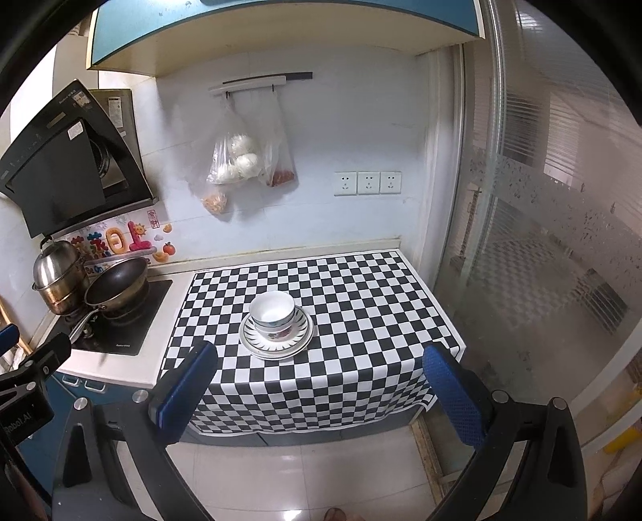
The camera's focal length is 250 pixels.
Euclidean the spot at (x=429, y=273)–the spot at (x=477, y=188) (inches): 16.4
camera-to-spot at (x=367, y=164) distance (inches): 32.5
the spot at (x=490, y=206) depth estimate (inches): 22.4
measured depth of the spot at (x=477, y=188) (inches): 24.0
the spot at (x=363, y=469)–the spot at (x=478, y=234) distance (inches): 44.3
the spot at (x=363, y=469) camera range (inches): 35.2
